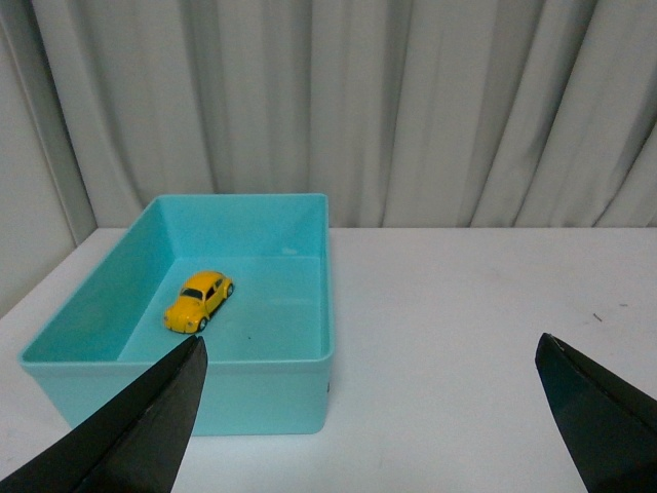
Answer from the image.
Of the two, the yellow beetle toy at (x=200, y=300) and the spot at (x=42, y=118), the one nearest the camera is the yellow beetle toy at (x=200, y=300).
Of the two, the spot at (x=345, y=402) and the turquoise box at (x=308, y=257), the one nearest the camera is the spot at (x=345, y=402).
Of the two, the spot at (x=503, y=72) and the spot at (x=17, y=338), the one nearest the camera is the spot at (x=17, y=338).
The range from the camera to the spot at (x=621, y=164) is 63.0cm.
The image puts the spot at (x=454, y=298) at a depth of 55.4cm.
